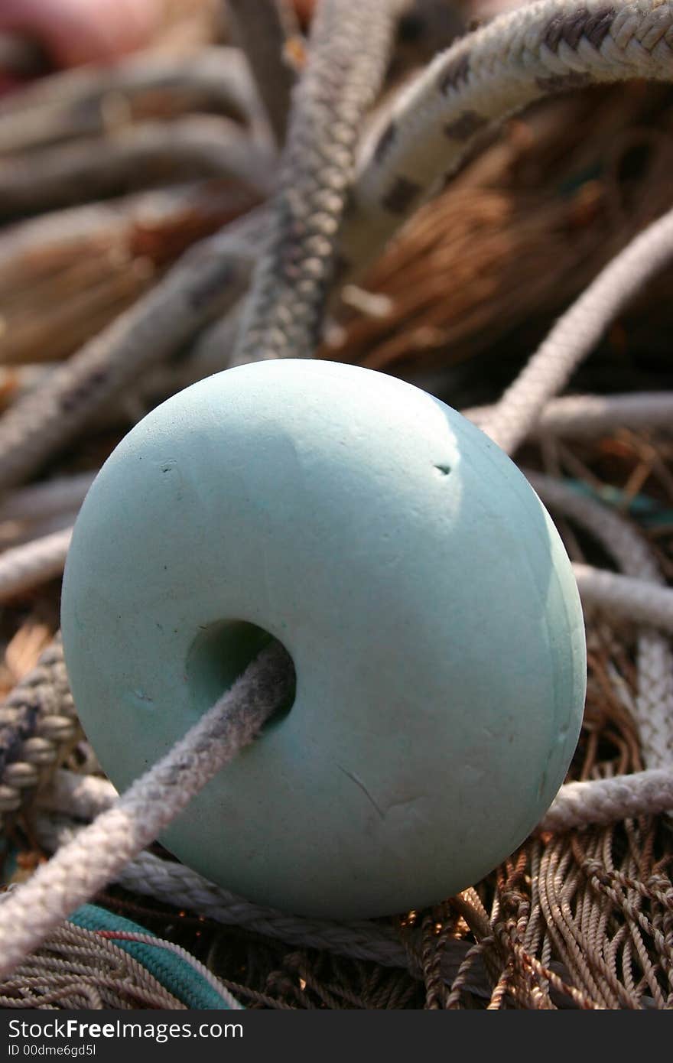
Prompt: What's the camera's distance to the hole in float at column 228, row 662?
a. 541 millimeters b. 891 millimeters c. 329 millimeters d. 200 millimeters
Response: c

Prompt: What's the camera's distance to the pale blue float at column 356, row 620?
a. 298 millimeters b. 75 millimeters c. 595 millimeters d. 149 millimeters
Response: a

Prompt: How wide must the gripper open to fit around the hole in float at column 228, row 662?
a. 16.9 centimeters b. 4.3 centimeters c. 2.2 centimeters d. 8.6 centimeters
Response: c

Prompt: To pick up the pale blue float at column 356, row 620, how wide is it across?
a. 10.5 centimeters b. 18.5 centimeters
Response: a

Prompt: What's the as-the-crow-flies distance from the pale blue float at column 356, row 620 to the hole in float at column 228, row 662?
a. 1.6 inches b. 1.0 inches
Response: a

